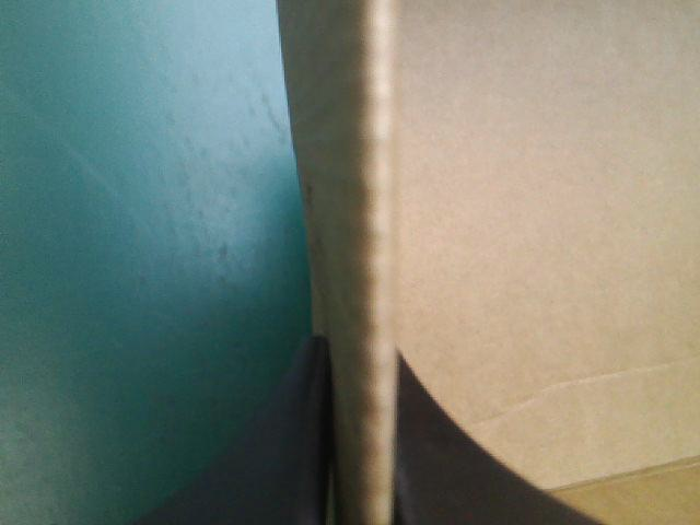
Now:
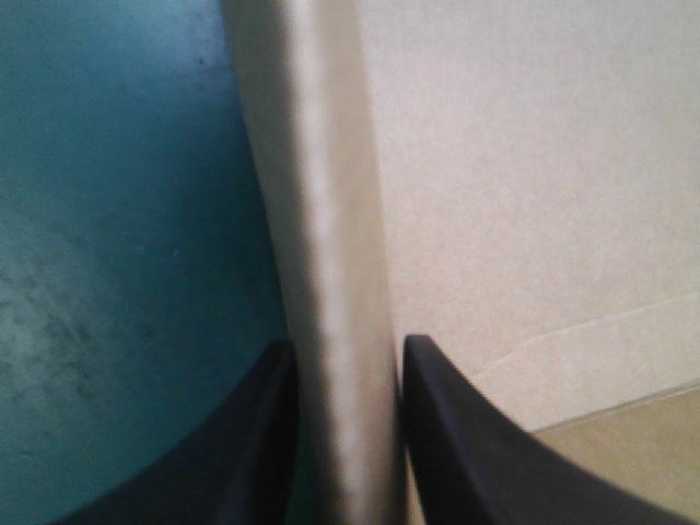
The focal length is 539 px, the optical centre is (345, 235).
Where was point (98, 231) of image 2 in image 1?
[180, 337]
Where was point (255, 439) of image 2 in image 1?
on the gripper
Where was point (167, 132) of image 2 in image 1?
[230, 278]
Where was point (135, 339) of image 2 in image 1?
[190, 413]
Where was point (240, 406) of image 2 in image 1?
on the gripper
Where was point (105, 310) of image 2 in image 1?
[174, 390]
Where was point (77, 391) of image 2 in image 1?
[146, 449]
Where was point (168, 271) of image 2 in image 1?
[218, 366]
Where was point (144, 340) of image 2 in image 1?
[196, 414]
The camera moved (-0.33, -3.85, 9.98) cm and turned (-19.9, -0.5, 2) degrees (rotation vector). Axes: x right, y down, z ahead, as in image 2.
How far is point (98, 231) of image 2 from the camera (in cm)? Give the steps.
In image 1: (180, 337)
Lens distortion: small
Corrected for the turn = (180, 337) rotated by (19.9, 0.5, -2) degrees = (187, 153)
Disparity in x = 187 − 98 = 89 px
Pixels from centre = 187 − 345 = -158 px
Depth = (focal length × move right − pixels from centre × move ahead) / disparity = (539 × (-0.33) − (-158) × 9.98) / 89 = (-177.87 − (-1576.84)) / 89 = 1398.97 / 89 = 15.7 cm
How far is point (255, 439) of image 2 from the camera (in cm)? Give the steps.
In image 1: it moves with the camera, so can't triangulate
Depth ≈ 7.8 cm
